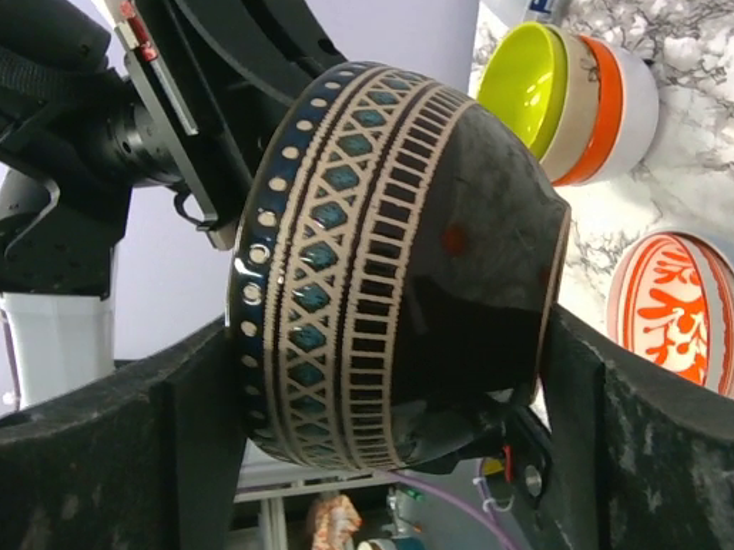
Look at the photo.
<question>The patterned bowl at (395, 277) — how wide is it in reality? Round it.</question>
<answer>7cm</answer>
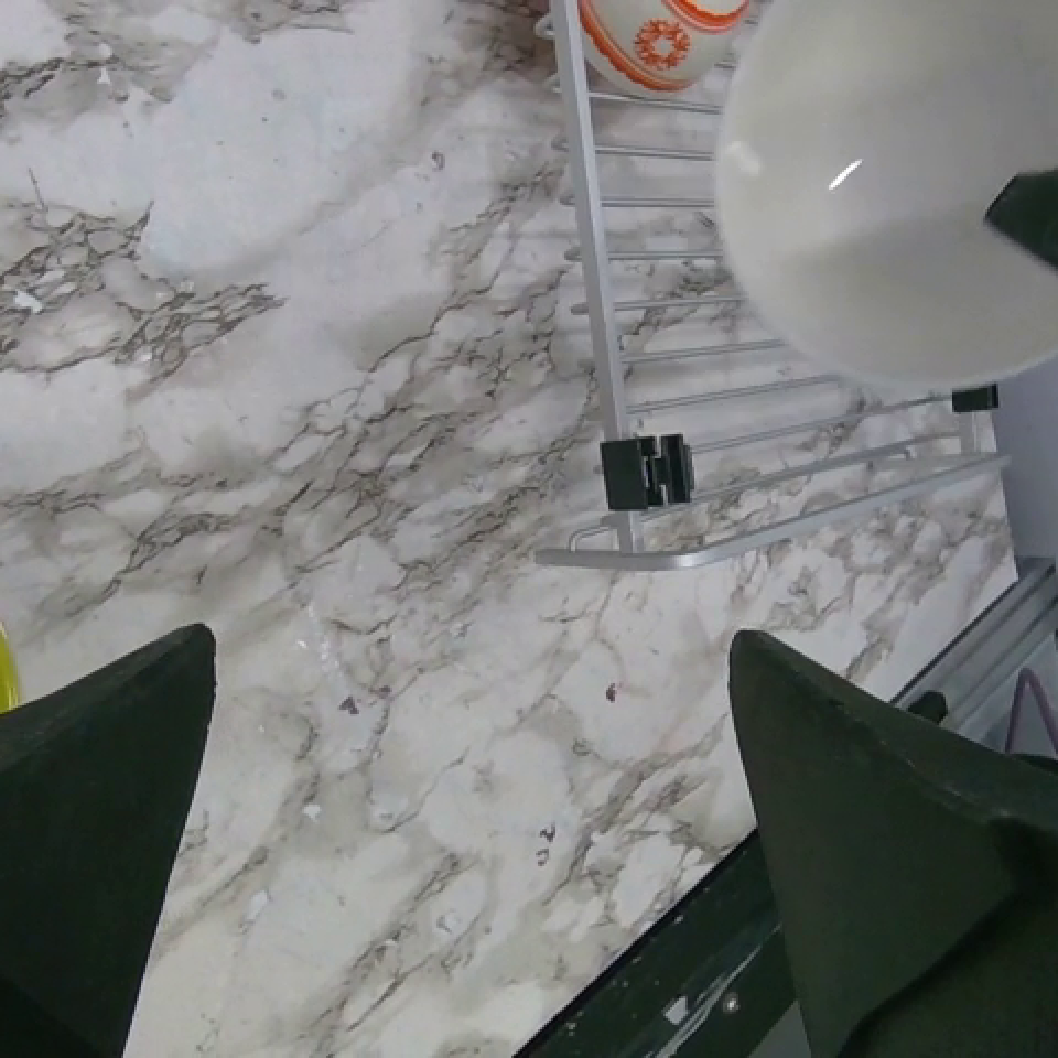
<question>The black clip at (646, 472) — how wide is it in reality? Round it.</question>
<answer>4cm</answer>
